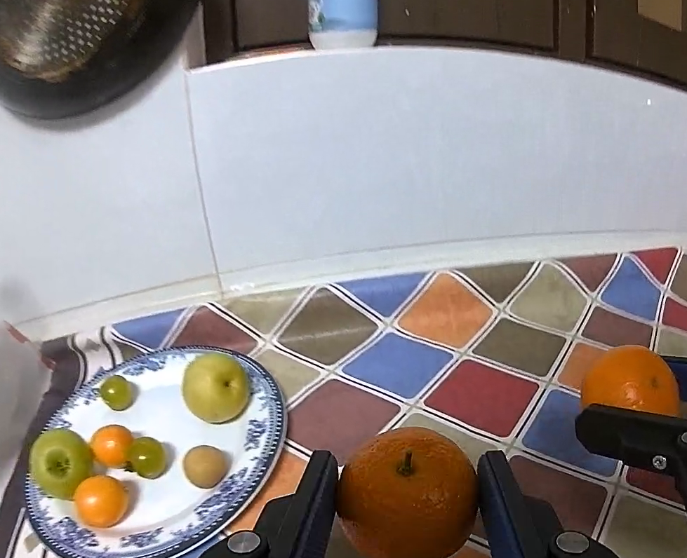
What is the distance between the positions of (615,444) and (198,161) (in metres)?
0.353

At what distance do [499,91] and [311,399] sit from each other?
315mm

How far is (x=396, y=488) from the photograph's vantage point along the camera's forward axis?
95mm

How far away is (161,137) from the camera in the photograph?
0.332m

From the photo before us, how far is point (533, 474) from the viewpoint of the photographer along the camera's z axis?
0.742 ft

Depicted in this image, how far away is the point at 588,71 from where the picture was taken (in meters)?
0.348

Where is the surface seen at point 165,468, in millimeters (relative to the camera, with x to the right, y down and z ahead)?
(-128, 124, 260)

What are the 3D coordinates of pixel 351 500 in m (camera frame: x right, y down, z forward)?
(0.001, 0.056, 0.100)

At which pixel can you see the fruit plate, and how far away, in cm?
(265, 437), 26.6 cm

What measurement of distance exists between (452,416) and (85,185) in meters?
0.366

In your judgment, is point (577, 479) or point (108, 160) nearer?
point (577, 479)

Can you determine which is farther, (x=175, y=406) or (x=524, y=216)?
(x=524, y=216)

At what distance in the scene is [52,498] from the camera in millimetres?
226

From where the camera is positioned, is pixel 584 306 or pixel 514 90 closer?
pixel 514 90

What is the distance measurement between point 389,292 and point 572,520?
247 mm

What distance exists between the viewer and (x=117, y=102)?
12.26 inches

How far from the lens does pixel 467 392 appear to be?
0.302 m

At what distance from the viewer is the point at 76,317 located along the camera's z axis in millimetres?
381
